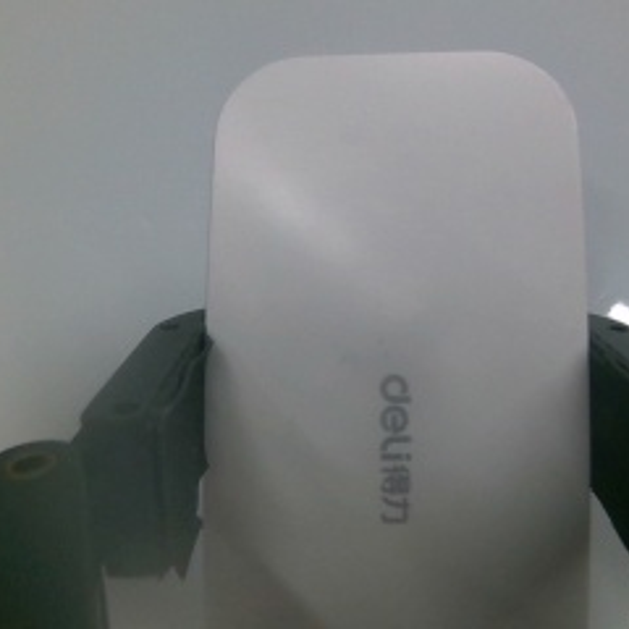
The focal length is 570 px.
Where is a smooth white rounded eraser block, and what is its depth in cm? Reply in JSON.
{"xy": [399, 473], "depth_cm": 8.4}
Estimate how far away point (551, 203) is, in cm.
8.7
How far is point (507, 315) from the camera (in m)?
0.085
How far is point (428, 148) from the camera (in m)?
0.089
